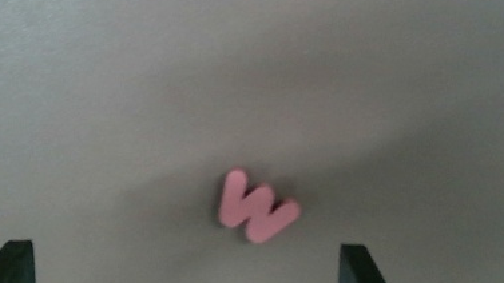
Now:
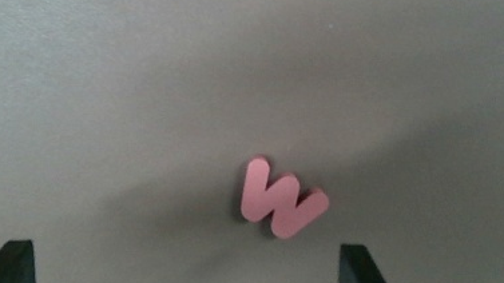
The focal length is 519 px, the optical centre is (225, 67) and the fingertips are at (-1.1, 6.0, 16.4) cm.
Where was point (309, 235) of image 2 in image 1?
[281, 240]
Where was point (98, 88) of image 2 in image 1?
[95, 101]
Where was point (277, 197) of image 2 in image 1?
[253, 205]
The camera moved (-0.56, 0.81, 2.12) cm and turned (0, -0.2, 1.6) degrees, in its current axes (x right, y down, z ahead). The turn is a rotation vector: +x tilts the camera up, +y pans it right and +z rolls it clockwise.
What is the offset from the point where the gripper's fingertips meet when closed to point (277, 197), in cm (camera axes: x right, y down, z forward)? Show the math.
Match in image 1: (253, 205)
Lens distortion: small
Without the rotation = (253, 205) rotated by (0, 0.2, -1.6) degrees = (259, 204)
Shift in x = 259 - 277 = -18 px
Pixels from centre = 259 - 225 = 34 px
Depth = (focal length * move right - pixels from centre * move ahead) / shift = (519 * (-0.56) - 34 * 2.12) / (-18) = (-290.64 - 72.08) / (-18) = -362.72 / (-18) = 20.2 cm
Right of the camera = (x - centre x) * depth / focal length = (277 - 225) * 20.2 / 519 = 2.0 cm
Down from the camera = (y - centre y) * depth / focal length = (197 - 67) * 20.2 / 519 = 5.1 cm
From the fingertips = (right, down, depth) - fingertips = (2.0, 5.1, 20.2) - (-1.1, 6.0, 16.4) = (3.1, -0.9, 3.8) cm
Is that point where the fingertips would close? no
